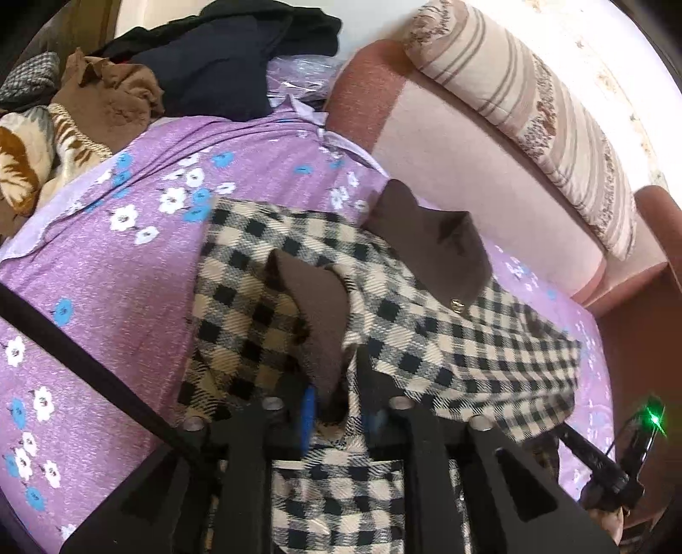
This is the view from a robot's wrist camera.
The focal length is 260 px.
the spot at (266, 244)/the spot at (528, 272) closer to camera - The spot at (266, 244).
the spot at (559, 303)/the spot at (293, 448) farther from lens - The spot at (559, 303).
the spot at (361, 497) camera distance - 12.4 cm.
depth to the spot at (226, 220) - 16.5 cm.
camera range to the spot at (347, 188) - 31.1 cm.
